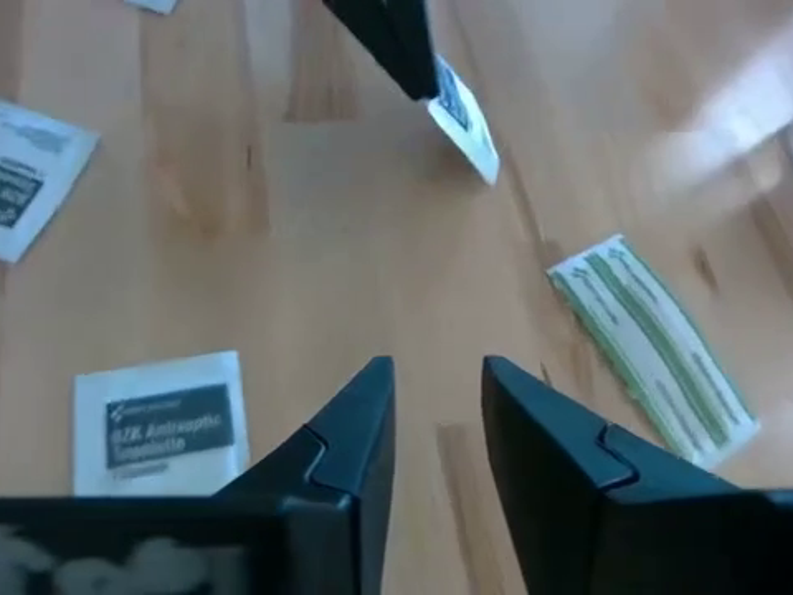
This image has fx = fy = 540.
1. If you tore the picture into two strips with a vertical tear separating the greenish strip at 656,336 from the small printed packet at 22,154, which strip would the small printed packet at 22,154 be on, the right or left strip?
Left.
2. Would sliding the small printed packet at 22,154 a little leftward in the image bring it nearer to the greenish strip?
No.
3. If this photo were turned upside down, which would then appear higher in it: the small printed packet at 22,154 or the greenish strip?
The greenish strip.
4. If this photo were turned upside down, which would then appear lower in it: the small printed packet at 22,154 or the greenish strip?
The small printed packet.
